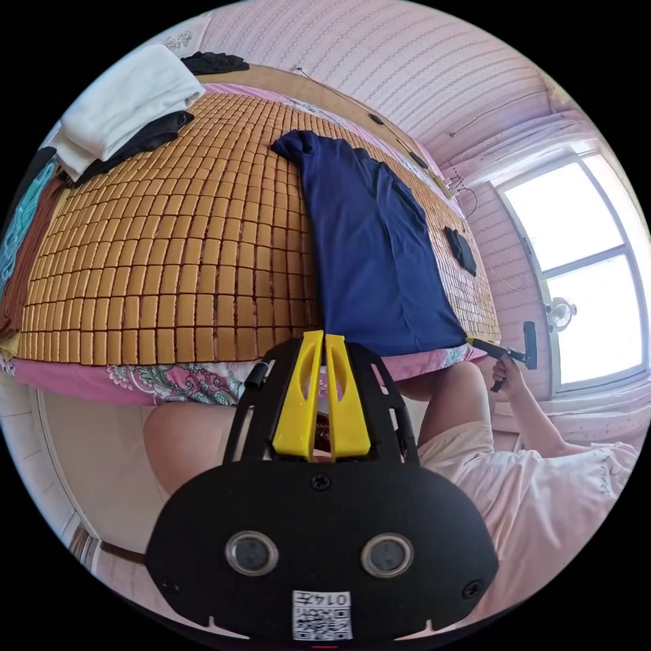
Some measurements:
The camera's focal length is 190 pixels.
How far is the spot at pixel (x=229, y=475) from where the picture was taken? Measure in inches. 1.8 in
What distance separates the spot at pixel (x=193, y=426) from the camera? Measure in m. 0.179 m
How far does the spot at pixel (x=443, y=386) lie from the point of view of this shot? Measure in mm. 521 mm
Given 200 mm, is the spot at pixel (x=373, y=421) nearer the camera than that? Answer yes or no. yes
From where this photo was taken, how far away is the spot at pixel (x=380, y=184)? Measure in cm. 47.0 cm
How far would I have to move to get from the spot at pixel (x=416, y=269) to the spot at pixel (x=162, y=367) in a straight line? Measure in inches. 22.2 in
